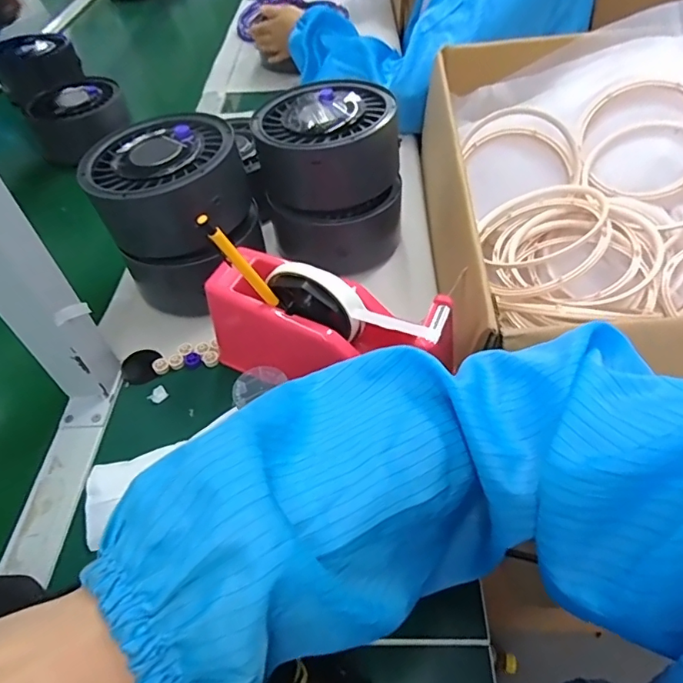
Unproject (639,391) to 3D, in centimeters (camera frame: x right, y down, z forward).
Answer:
(12.2, 2.0, 21.0)

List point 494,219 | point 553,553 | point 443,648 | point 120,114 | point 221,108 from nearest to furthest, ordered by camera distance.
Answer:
point 553,553, point 443,648, point 494,219, point 120,114, point 221,108

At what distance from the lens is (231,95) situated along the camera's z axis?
86.8 cm

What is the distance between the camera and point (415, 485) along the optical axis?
0.22 m

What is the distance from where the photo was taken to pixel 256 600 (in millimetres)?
161

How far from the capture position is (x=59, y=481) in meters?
0.41

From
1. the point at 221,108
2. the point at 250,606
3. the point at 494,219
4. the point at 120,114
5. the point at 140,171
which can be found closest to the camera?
the point at 250,606

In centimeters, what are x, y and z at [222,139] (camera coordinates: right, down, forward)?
(-10.6, -18.0, 45.9)

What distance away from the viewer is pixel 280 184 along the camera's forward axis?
1.705ft

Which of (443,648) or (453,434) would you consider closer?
(453,434)

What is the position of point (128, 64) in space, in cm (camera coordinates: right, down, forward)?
(-68.5, -89.1, 165.5)

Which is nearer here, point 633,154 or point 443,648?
point 443,648

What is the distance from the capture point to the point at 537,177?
24.17 inches

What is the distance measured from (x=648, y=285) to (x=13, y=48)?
1069mm

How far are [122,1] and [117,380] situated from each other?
1.30 m

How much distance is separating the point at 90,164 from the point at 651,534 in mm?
477

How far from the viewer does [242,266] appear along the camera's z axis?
370mm

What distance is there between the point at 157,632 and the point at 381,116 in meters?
0.44

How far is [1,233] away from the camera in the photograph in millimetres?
328

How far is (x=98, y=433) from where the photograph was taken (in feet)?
1.43

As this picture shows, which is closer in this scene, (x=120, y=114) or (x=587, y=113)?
(x=587, y=113)

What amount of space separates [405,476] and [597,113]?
0.58m

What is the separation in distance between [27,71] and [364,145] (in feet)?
2.44
